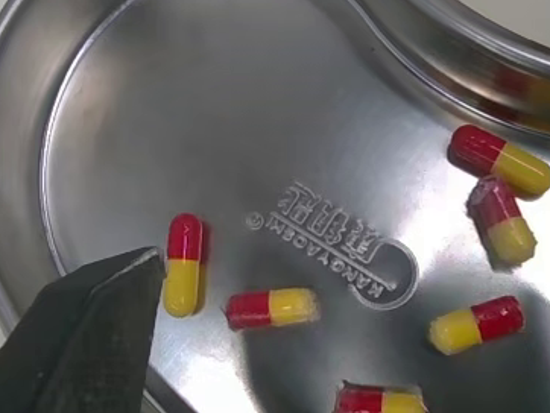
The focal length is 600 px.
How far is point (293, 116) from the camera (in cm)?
14.0
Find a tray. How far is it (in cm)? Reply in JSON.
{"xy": [227, 53], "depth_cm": 14.5}
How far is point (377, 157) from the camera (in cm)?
13.4
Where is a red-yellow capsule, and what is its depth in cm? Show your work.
Pixel: (494, 208)
Edge pixels: (480, 181), (520, 261)
Size in the image = √((520 − 480)² + (261 − 181)²) = 89 px
Real size ≈ 1.8 cm
Distance from the camera = focal length × real size ÷ size in the image = 600 × 1.8 ÷ 89 = 12.1 cm
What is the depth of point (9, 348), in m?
0.066
